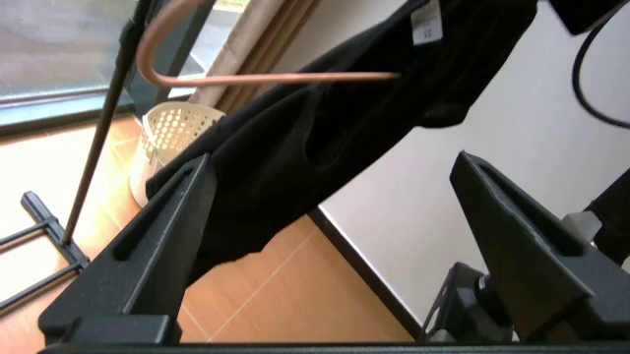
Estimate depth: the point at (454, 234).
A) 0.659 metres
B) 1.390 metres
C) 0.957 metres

B)

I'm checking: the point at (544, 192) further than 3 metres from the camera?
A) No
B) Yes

A)

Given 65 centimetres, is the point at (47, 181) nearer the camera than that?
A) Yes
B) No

B)

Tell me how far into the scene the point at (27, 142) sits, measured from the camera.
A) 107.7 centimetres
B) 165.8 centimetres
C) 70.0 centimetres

A)

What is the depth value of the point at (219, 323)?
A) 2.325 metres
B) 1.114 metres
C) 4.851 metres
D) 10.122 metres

B)

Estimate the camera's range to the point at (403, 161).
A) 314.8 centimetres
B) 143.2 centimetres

B)

